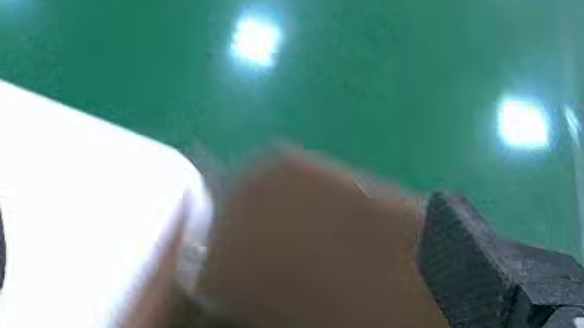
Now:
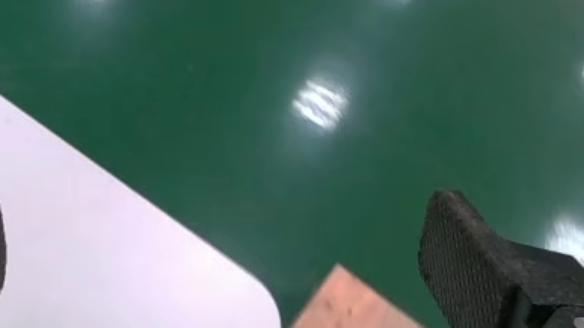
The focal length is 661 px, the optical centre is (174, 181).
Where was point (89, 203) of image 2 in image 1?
[23, 148]
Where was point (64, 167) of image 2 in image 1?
out of view
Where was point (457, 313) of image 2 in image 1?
on the gripper
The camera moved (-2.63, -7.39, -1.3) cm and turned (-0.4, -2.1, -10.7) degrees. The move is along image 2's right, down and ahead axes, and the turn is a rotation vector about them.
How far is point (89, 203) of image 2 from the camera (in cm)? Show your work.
In image 1: (23, 148)
Lens distortion: small
With the camera's turn undone = (23, 148) rotated by (0.4, 2.1, 10.7) degrees = (57, 119)
Parallax in y = 119 - 203 = -84 px
Pixels from centre = 119 - 181 = -62 px
Depth = (focal length * move down - pixels from centre * move ahead) / parallax = (661 * (-7.39) - (-62) * (-1.3)) / (-84) = (-4884.79 - 80.6) / (-84) = -4965.39 / (-84) = 59.1 cm
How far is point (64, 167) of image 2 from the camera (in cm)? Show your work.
In image 1: out of view, so can't triangulate
Depth by eye ≈ 59.9 cm
